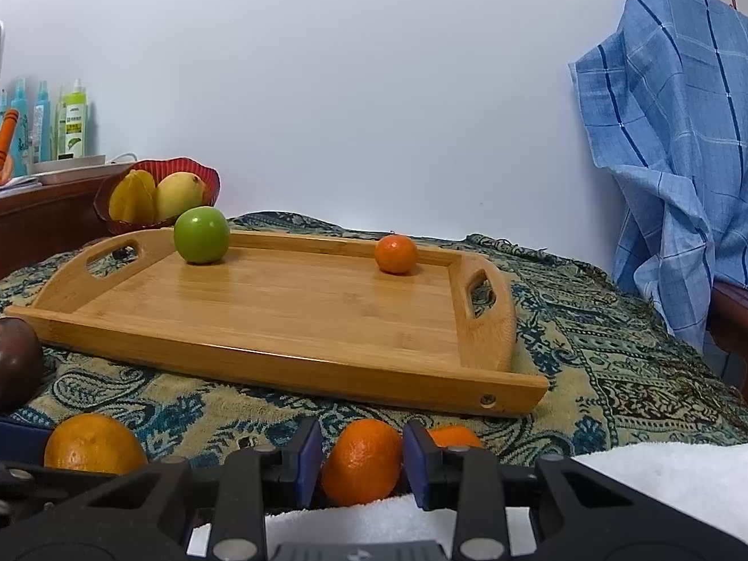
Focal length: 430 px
**How far is it from the blue cloth at x=707, y=163 over to the bamboo tray at x=281, y=328? Answer in cm.**
Straight line: 73.7 centimeters.

**Not the length, the width: how wide is the small tangerine? Answer in cm.**
It's about 4.2 centimeters across.

**Could you figure out which of the bamboo tray and the green apple is farther away?**
The green apple is further away.

**Which is closer to the camera if you compare the dark purple fruit and the small tangerine?**
the dark purple fruit

**how far away is the blue cloth from the camera in this shot
Answer in cm.**
It's about 50.3 centimeters away.

